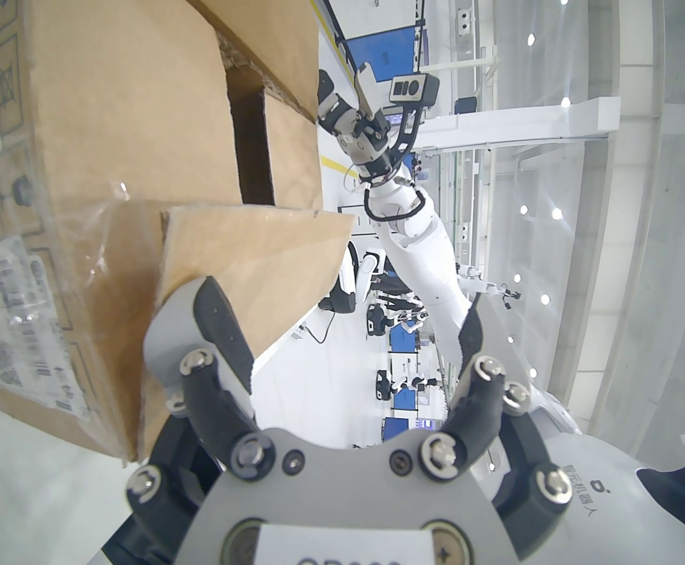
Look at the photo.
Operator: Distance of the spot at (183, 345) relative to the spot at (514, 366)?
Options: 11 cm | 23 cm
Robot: 11 cm
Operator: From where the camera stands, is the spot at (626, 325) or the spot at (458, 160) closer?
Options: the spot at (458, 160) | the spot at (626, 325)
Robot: the spot at (626, 325)
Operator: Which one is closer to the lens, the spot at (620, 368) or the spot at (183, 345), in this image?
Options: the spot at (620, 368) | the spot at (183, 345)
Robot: the spot at (183, 345)
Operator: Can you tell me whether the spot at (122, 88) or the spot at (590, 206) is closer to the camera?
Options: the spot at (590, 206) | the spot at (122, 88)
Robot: the spot at (122, 88)
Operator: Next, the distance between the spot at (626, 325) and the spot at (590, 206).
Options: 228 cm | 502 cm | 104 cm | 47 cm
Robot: 228 cm
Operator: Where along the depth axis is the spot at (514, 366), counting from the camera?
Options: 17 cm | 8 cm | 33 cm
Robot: 8 cm
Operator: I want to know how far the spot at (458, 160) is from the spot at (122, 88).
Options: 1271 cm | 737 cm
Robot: 737 cm
